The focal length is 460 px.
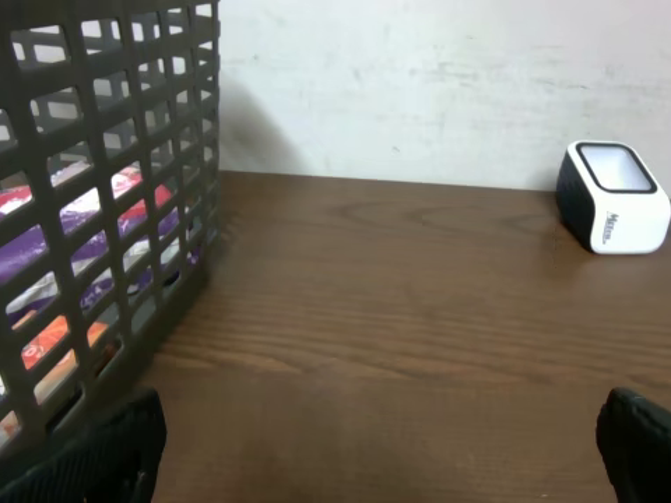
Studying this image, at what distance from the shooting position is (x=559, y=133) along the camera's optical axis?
54.7cm

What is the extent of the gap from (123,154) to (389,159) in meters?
0.391

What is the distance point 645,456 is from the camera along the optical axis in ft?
0.241

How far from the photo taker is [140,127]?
0.258 metres

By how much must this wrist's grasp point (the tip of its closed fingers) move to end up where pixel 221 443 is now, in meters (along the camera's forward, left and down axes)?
(0.177, 0.075, 0.078)

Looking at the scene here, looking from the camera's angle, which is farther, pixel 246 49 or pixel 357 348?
pixel 246 49

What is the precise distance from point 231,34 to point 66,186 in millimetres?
384

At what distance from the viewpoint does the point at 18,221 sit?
0.600 ft

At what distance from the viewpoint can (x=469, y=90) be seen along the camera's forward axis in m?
0.530

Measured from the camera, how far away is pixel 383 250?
1.481 feet

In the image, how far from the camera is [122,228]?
280mm

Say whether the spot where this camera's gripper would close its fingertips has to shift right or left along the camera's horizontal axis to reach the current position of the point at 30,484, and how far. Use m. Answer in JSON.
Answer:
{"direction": "left", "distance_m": 0.050}

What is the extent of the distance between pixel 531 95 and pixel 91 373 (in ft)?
1.714

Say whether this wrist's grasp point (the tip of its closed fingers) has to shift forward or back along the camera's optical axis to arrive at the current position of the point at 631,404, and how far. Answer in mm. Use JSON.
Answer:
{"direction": "back", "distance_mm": 17}

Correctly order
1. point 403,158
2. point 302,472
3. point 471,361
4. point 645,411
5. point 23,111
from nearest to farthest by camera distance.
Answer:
point 645,411 < point 23,111 < point 302,472 < point 471,361 < point 403,158

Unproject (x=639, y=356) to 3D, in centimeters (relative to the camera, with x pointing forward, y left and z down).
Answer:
(33.1, -23.8, 8.3)

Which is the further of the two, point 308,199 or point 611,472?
point 308,199

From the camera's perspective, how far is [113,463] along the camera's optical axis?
0.084 metres

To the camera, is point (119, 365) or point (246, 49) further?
point (246, 49)

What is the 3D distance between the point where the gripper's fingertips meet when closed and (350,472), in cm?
18.5

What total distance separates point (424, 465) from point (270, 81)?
0.452 meters

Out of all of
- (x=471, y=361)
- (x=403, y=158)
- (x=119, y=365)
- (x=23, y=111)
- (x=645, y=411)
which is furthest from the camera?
(x=403, y=158)

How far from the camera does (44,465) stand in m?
0.068

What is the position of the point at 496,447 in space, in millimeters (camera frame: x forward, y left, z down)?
(267, -99, 120)

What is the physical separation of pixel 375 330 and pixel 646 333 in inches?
9.03

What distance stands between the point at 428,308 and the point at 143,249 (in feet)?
0.724

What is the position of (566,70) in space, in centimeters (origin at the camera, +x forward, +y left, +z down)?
(50.7, -27.3, -21.4)
